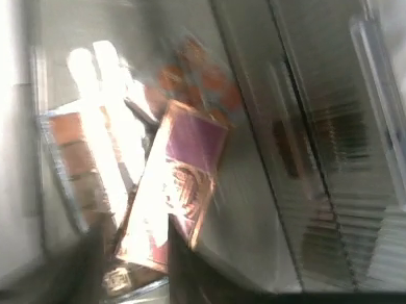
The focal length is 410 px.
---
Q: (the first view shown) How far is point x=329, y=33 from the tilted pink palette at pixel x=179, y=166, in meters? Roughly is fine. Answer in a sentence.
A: The distance is about 0.12 metres.
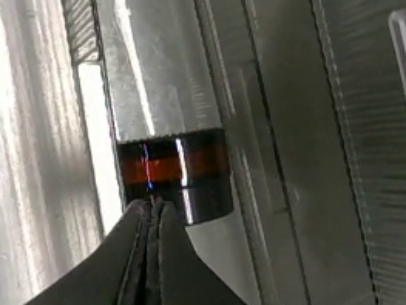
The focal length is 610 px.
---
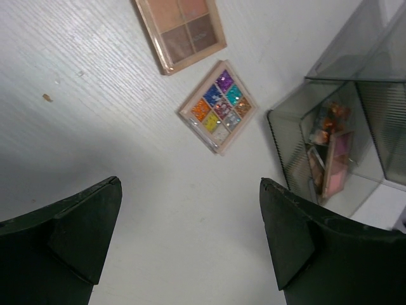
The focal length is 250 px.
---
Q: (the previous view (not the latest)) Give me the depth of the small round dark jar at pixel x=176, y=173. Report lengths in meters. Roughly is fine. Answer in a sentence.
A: It's about 0.21 metres away.
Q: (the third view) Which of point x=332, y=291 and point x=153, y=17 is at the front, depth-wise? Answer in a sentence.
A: Point x=332, y=291 is closest.
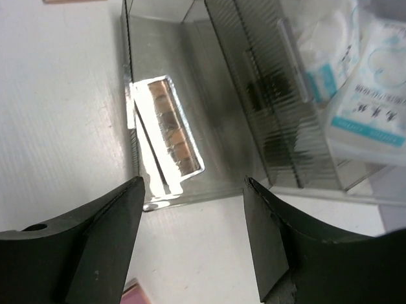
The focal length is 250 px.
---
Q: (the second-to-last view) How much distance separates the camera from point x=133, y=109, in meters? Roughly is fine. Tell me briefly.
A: 0.21 metres, roughly.
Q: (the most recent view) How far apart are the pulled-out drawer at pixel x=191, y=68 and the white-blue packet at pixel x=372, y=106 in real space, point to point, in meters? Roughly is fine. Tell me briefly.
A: Approximately 0.22 metres.
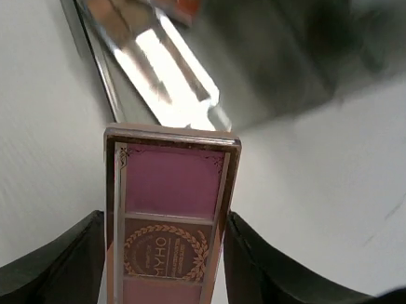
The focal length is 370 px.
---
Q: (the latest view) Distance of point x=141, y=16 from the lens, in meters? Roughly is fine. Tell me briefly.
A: About 0.30 metres.
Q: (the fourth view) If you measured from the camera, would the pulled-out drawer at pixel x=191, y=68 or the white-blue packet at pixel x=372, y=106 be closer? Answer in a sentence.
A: I'd say the white-blue packet.
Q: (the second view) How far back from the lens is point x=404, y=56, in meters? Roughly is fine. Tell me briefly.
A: 0.17 metres from the camera.
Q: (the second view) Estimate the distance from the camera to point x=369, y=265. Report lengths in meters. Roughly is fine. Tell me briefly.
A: Approximately 0.23 metres.
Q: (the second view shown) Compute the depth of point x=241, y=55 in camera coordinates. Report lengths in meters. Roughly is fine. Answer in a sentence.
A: The camera is 0.28 metres from point x=241, y=55.
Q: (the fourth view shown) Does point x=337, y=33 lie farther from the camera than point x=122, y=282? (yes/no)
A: yes
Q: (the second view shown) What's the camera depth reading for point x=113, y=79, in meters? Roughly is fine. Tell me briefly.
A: Maybe 0.30 metres.
